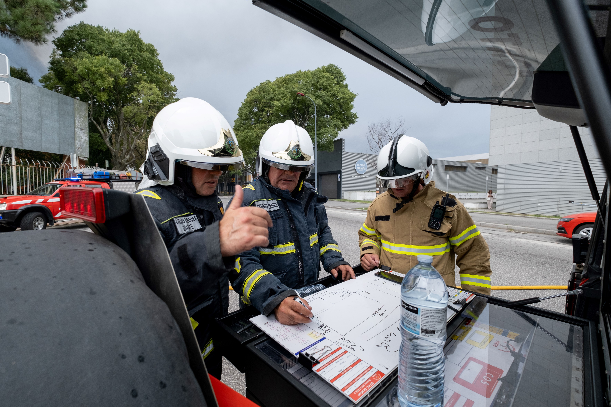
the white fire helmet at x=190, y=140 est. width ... 0.28 m.
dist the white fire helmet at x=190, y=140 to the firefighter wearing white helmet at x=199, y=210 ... 0.28 m.
